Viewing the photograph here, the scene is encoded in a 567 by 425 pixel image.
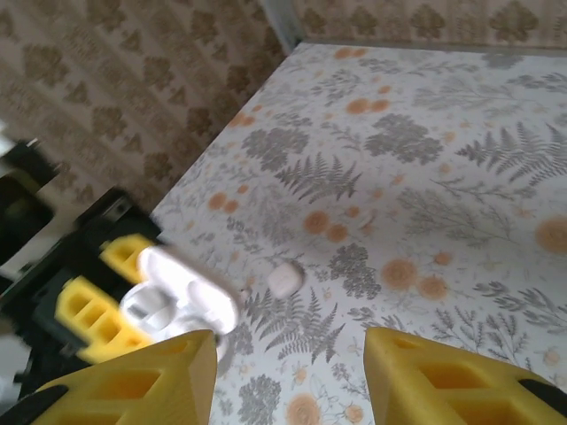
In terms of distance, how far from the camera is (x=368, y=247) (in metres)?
0.458

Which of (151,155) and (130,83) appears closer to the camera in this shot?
(130,83)

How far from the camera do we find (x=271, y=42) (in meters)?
0.859

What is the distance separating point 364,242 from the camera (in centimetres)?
46.5

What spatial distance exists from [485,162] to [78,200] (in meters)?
0.720

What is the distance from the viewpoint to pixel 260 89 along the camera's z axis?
79.1cm

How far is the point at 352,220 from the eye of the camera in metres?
0.493

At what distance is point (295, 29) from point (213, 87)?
259 millimetres

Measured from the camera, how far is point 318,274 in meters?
0.470

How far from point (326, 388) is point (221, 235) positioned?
0.989 feet

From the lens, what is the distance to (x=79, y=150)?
0.659 m

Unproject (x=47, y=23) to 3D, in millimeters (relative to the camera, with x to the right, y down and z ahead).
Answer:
(-392, -310, 561)

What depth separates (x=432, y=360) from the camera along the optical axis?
7.1cm

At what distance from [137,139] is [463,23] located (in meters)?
0.653

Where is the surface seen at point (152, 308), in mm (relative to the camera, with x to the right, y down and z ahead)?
(-61, 44, 157)

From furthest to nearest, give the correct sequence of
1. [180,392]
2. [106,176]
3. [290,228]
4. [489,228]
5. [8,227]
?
[106,176] → [290,228] → [489,228] → [8,227] → [180,392]

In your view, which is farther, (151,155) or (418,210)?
(151,155)
